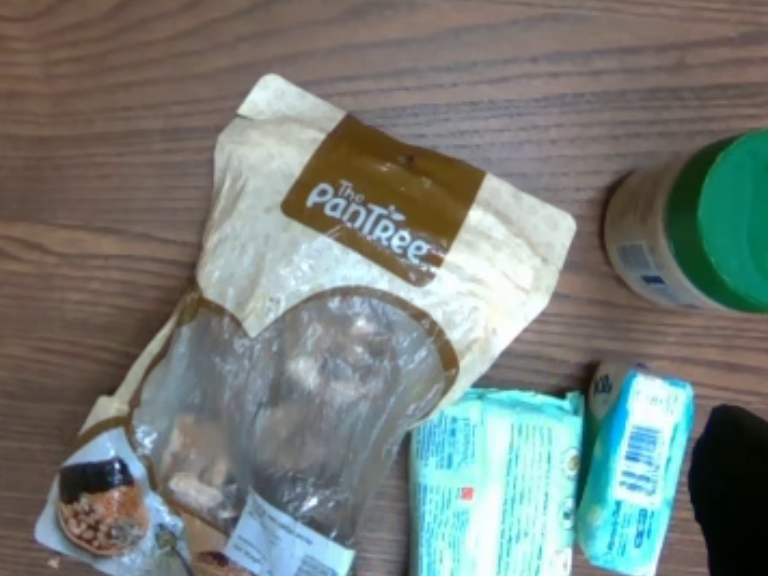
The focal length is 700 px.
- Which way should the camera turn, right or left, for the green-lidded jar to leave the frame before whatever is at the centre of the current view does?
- Left.
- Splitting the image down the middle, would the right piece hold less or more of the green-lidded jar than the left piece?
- More.
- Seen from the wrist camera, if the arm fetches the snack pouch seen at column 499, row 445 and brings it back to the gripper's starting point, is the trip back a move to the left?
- Yes.
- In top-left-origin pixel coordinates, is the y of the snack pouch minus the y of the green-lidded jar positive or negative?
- Positive.
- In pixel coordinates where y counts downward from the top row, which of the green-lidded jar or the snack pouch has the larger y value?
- The snack pouch.
